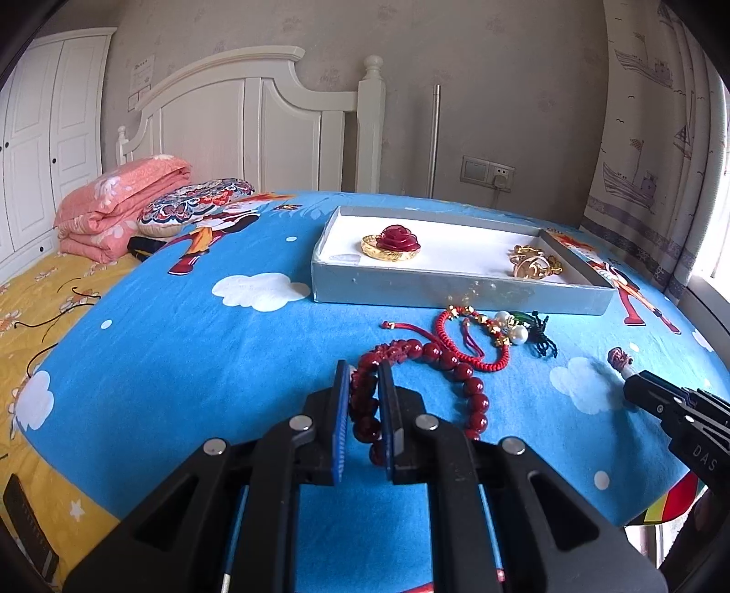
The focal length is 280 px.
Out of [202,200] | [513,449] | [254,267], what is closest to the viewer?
[513,449]

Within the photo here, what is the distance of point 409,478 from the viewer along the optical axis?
6.1cm

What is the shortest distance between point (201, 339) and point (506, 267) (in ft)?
0.971

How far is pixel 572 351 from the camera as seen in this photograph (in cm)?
17.2

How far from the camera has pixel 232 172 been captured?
0.932m

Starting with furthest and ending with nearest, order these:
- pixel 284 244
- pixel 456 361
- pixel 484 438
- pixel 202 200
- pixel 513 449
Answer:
pixel 202 200
pixel 284 244
pixel 456 361
pixel 484 438
pixel 513 449

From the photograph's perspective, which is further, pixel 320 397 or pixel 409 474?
pixel 320 397

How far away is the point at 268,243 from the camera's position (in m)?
0.313

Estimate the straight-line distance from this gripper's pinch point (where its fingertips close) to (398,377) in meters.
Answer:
0.031

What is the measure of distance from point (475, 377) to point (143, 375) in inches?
7.90

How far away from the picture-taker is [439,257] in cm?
28.7

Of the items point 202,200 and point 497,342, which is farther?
point 202,200

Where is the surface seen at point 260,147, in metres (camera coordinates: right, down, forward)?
(-0.374, -0.552, 0.862)

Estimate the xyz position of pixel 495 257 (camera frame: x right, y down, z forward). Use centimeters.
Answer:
(15.3, -5.0, 30.1)

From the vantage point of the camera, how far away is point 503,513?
0.048 m

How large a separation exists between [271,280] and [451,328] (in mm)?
156

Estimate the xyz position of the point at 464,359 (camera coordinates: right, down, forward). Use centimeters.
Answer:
(6.1, 3.6, 16.3)

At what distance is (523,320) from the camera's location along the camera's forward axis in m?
0.193

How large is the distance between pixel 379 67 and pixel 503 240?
28.17 inches

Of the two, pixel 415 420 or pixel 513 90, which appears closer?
pixel 415 420

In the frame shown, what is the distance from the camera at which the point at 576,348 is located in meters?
0.175

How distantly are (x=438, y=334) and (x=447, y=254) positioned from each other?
0.460ft

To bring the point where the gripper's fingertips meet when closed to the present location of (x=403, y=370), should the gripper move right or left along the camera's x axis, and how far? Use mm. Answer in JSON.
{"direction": "right", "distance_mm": 23}

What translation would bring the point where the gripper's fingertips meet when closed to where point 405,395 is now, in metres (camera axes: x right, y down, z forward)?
(0.014, -0.003, -0.040)

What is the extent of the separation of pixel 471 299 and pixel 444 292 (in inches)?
0.95

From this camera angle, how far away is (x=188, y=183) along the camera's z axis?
3.165 feet

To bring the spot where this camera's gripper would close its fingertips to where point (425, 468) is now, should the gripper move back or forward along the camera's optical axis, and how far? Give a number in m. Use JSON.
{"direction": "back", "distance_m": 0.069}
